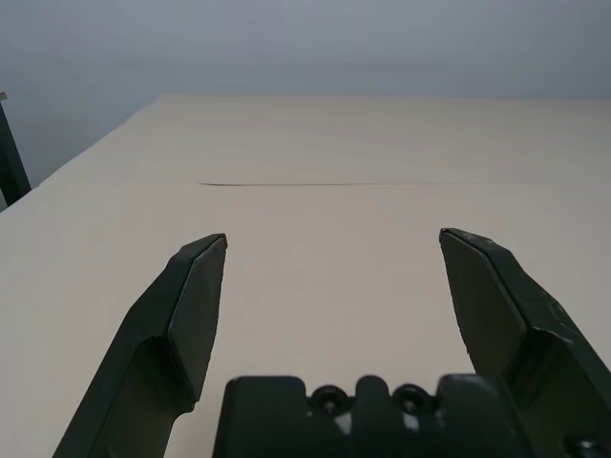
- From the camera, how far is the spot at (24,436)? (in centimetres) Reply in plain English.
- About 16.6cm from the camera.
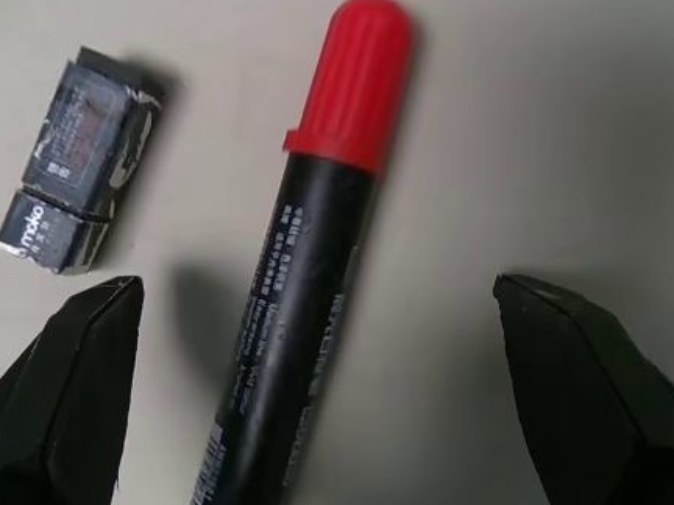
- From the camera, how far is the spot at (342,290)? (in centimetres) Reply in plain English.
- About 11.9cm from the camera.
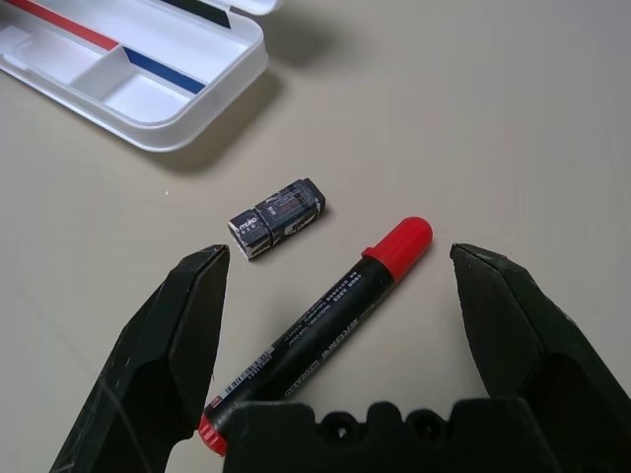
- From the camera, how far is the spot at (323,75)? (in centimetres) Reply in plain English.
- About 22.3cm from the camera.
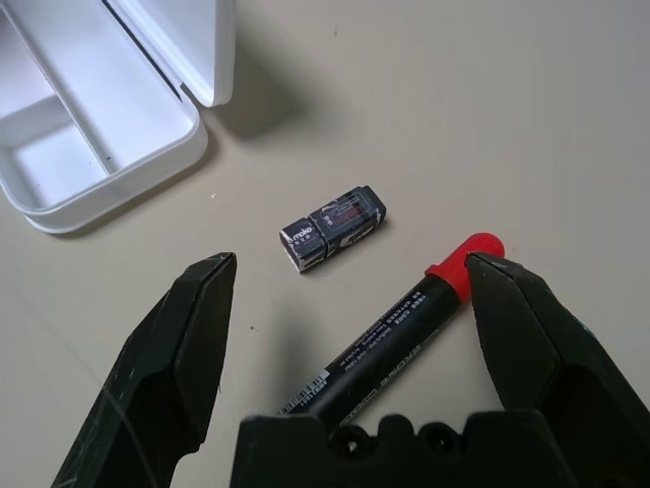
- From the camera, how far is the spot at (562,170)? (in centimetres) Reply in plain English.
- About 18.2cm from the camera.
